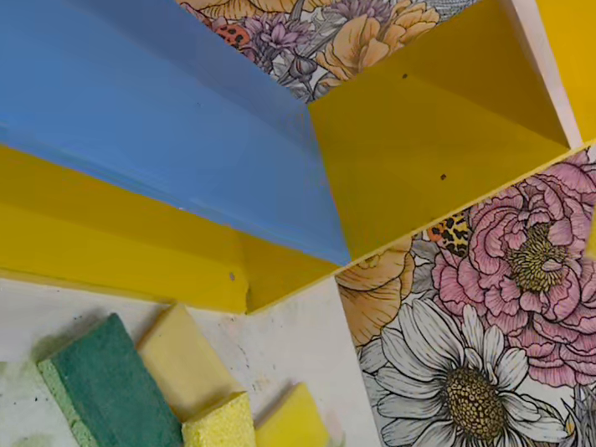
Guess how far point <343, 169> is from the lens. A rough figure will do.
65 cm.
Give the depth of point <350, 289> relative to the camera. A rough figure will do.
100 cm.
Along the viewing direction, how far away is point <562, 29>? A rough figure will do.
53 cm.
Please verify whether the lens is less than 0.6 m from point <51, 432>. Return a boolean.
True
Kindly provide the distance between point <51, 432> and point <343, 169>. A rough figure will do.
36 cm.
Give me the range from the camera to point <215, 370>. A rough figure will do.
57 cm.
